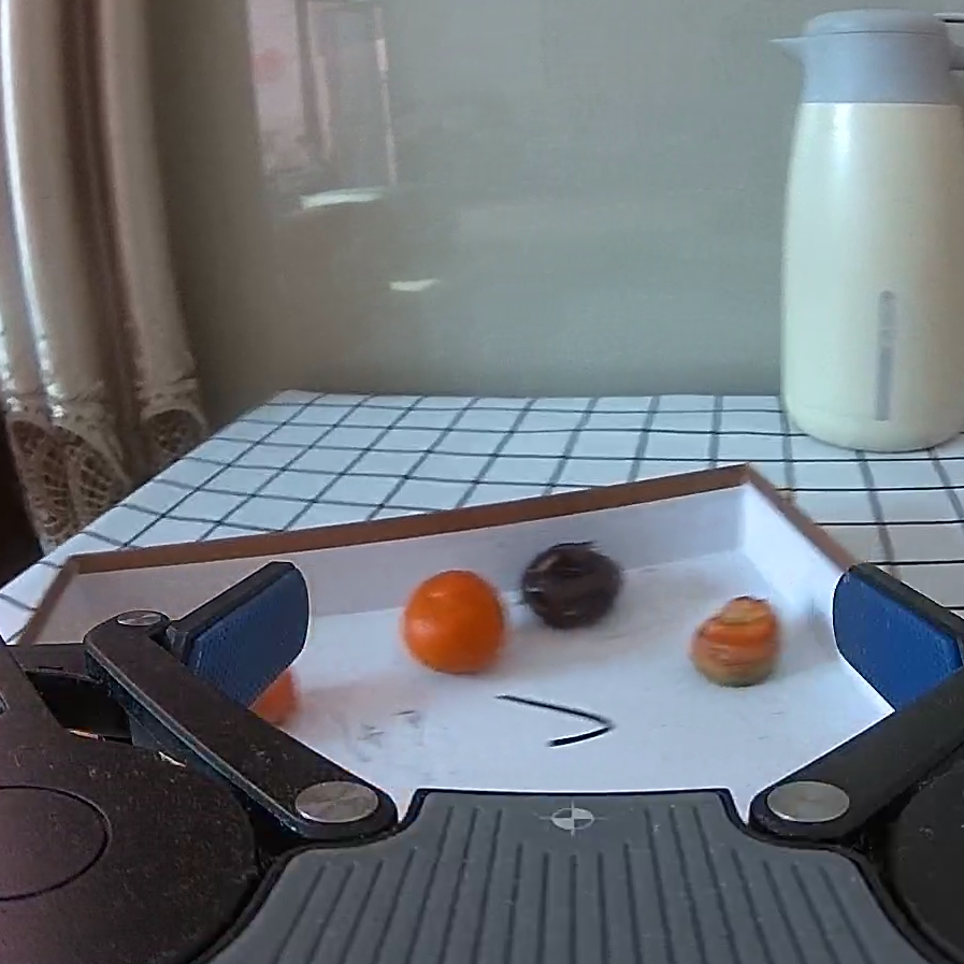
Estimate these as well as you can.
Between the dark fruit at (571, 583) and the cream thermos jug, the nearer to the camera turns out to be the dark fruit.
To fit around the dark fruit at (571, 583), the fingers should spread 3.9 cm.
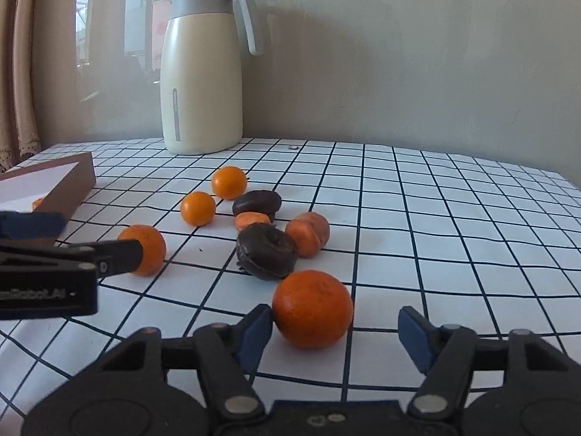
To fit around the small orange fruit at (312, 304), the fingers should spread 4.1 cm.
